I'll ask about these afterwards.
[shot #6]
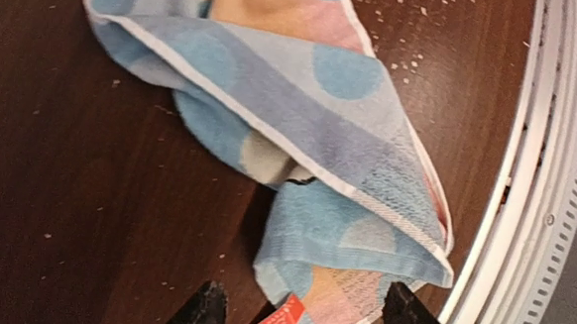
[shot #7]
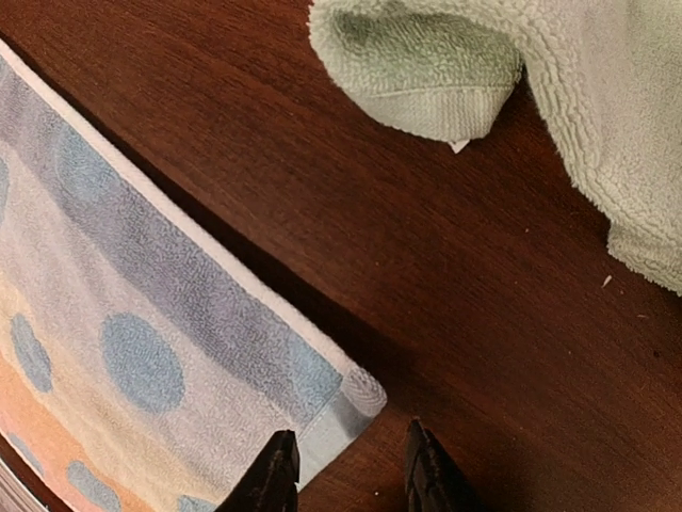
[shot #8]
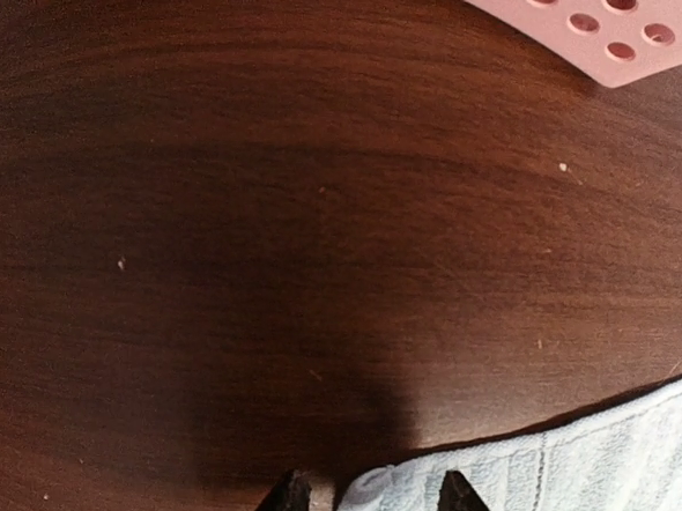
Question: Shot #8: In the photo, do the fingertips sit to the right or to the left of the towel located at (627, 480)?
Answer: left

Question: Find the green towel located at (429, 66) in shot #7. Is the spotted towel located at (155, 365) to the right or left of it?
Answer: left

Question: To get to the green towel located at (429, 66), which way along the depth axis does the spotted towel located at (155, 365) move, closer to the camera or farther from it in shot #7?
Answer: closer

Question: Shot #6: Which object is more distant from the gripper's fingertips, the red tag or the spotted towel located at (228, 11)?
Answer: spotted towel

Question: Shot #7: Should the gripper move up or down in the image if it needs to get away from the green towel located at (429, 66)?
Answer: down

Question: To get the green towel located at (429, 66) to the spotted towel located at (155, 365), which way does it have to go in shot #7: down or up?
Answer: down

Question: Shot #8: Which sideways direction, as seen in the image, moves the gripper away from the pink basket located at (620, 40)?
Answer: left

